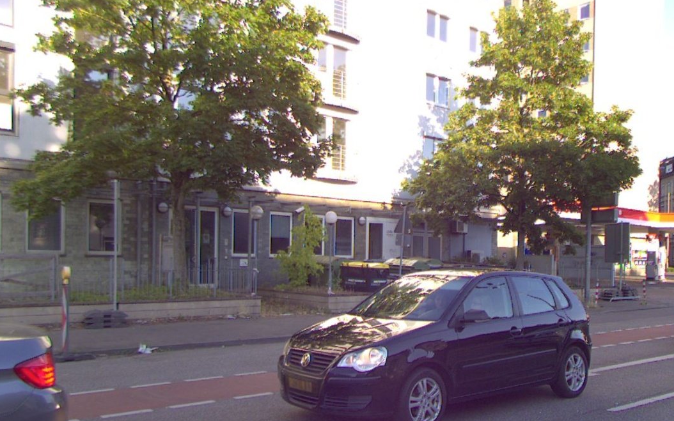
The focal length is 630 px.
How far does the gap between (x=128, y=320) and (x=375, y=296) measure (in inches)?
342

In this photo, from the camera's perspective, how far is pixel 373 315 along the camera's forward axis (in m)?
6.46

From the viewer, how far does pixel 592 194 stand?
71.1ft

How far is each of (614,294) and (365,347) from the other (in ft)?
71.3

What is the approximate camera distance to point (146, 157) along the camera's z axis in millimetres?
16793

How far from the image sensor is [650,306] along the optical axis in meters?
22.0

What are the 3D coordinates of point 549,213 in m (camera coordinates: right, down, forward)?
(8.46, 0.12, 24.75)

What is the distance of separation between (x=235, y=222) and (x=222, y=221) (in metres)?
0.54

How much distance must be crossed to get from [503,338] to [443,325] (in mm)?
825

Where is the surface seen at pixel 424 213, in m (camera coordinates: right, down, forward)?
(3.35, 0.09, 23.78)

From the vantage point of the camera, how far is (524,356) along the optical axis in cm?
636

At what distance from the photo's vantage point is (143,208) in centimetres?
2054

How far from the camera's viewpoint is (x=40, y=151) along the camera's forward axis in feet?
55.2

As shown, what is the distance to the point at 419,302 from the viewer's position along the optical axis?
744 cm

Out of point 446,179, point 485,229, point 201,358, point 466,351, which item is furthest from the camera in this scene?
point 485,229

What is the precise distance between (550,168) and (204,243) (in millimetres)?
13256

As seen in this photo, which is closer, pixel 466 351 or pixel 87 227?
pixel 466 351

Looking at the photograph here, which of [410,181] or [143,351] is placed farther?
[410,181]

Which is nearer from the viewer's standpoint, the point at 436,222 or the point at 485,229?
the point at 436,222

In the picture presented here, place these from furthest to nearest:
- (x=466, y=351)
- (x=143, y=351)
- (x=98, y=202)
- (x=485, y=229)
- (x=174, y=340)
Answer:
(x=485, y=229)
(x=98, y=202)
(x=174, y=340)
(x=143, y=351)
(x=466, y=351)

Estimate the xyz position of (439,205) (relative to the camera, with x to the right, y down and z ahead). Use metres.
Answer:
(4.11, -0.19, 25.09)

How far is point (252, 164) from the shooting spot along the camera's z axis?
1507 cm

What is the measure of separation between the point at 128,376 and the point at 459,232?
907 inches
